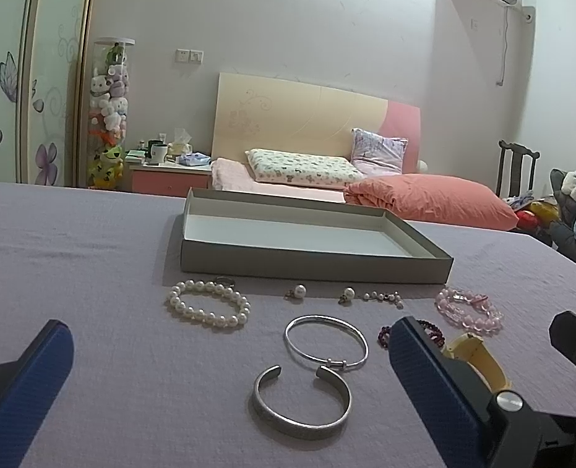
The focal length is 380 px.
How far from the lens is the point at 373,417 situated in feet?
0.758

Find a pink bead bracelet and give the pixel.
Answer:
(470, 310)

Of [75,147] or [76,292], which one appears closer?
[76,292]

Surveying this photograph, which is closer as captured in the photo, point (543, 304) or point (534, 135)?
point (543, 304)

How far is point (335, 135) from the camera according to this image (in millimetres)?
2494

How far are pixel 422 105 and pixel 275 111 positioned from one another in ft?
3.860

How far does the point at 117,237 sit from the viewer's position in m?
0.423

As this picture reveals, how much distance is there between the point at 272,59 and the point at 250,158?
70.7cm

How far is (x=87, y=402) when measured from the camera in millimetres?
192

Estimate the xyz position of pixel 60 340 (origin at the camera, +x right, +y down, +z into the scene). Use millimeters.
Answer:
(-63, 31, 91)

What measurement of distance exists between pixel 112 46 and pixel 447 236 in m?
2.129

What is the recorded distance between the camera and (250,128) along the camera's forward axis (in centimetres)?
234.6

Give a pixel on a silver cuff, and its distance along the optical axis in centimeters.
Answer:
(301, 404), 23.5 centimeters

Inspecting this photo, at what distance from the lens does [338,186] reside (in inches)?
83.61

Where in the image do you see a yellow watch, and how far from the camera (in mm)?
[479, 360], 274 mm

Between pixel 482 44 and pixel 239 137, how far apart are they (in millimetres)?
2223

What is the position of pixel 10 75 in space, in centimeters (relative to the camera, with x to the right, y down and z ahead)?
(-107.6, -63.2, 110.7)

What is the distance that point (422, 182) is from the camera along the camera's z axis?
1.590 m

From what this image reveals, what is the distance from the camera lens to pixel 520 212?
223.3cm

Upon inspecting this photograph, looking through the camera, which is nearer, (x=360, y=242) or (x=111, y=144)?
(x=360, y=242)

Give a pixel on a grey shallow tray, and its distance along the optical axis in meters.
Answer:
(315,263), 0.401 meters

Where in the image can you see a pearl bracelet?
(208,303)

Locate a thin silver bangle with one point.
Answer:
(326, 342)
